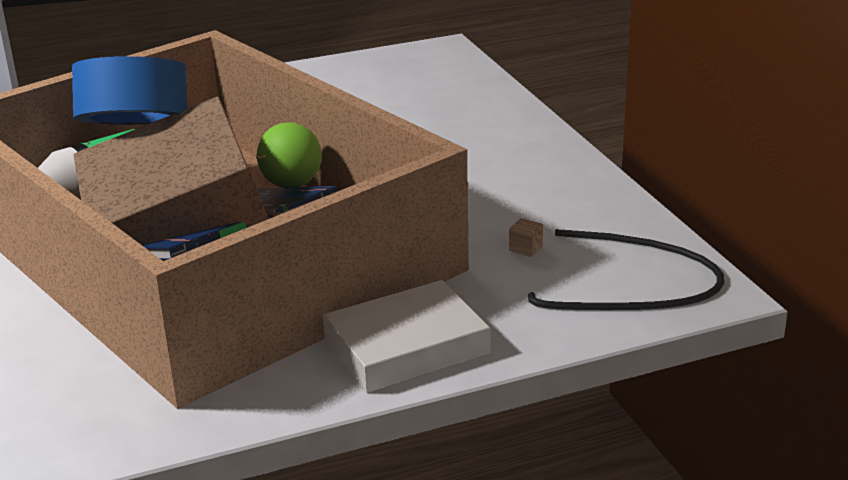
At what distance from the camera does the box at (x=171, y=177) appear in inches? 42.0
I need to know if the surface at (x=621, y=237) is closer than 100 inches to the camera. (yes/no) Yes.
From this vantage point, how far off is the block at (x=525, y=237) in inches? 44.5
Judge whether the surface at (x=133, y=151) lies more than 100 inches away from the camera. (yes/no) No.
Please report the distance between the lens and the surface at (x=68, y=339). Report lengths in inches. 41.1
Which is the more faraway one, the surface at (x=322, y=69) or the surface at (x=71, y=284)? surface at (x=322, y=69)
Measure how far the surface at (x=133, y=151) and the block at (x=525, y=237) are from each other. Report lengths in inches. 14.2
